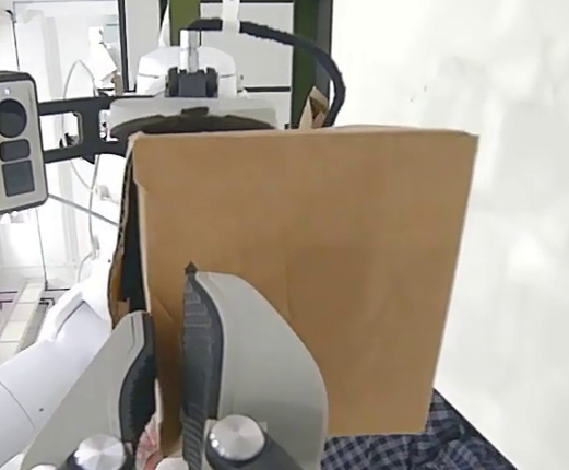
From the look of it, the carton at column 318, row 236 is 138 mm from the camera.
Along the camera's viewing axis, point column 64, row 258 is 6692 mm out.
The camera is separated from point column 483, row 92 by 408 mm.
Point column 284, row 159 has a depth from the camera of 133 mm.
